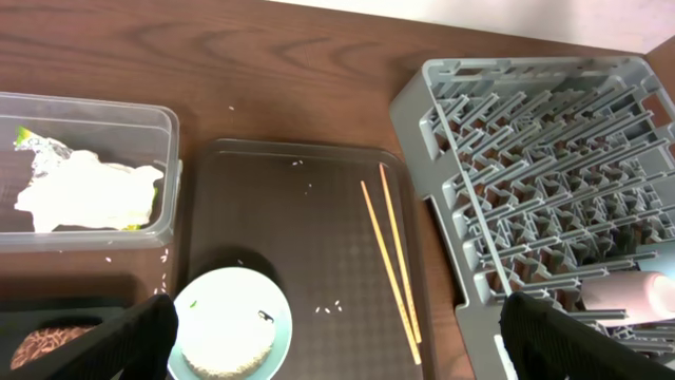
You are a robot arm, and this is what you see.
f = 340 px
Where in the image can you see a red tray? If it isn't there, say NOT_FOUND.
NOT_FOUND

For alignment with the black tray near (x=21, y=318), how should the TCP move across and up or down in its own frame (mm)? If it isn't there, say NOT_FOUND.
301mm to the left / 178mm down.

